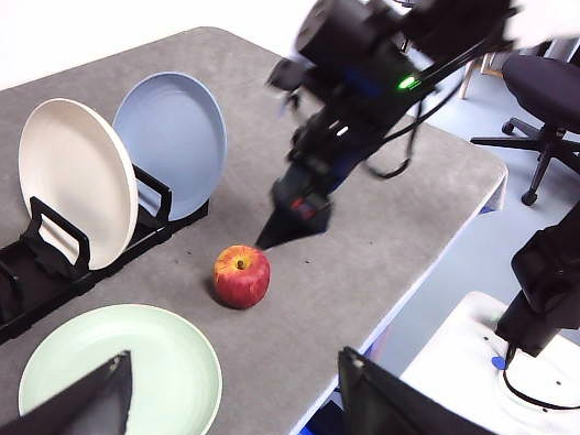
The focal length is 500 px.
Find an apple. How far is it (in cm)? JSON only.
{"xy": [241, 269], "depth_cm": 60.4}
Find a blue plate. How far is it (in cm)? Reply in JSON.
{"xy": [170, 126], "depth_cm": 70.2}
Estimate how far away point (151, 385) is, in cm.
53.7
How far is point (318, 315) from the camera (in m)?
0.638
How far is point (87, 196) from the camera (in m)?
0.614
